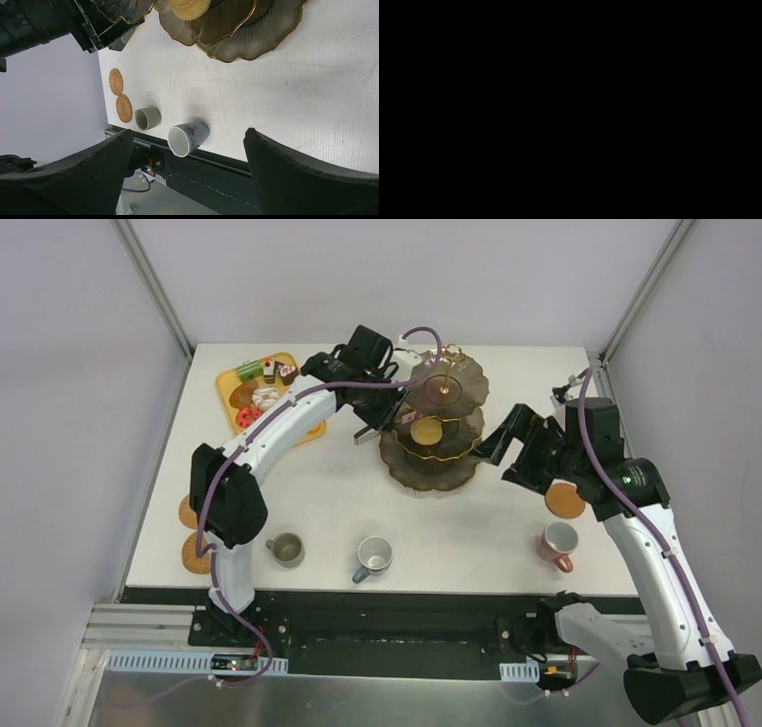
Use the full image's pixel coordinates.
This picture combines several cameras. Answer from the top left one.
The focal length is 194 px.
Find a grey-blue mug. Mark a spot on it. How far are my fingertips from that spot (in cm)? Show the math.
Where the fingertips would meet: at (188, 132), depth ≈ 14.9 cm
Grey-blue mug: at (188, 138), depth ≈ 39.6 cm
Ahead = object depth - fingertip depth = 39.6 - 14.9 = 24.7 cm
Right of the fingertips ≈ -0.2 cm
Down from the fingertips ≈ 4.2 cm
Total distance = √(ahead² + right² + down²) = √(24.7² + (-0.2)² + 4.2²) = 25.1 cm
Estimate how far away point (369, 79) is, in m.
0.263
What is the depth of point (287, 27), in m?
0.302
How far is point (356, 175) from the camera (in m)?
0.063
